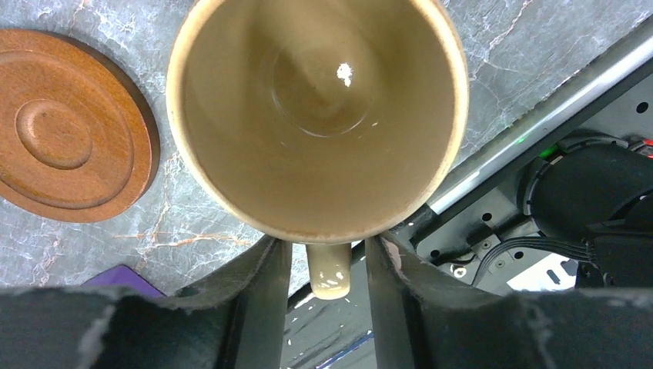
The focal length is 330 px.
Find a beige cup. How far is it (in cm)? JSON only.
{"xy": [318, 94], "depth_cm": 16.8}
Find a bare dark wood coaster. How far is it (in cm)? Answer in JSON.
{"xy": [80, 134], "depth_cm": 18.9}
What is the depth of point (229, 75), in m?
0.121
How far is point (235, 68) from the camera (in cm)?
12.4
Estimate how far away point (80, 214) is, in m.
0.203
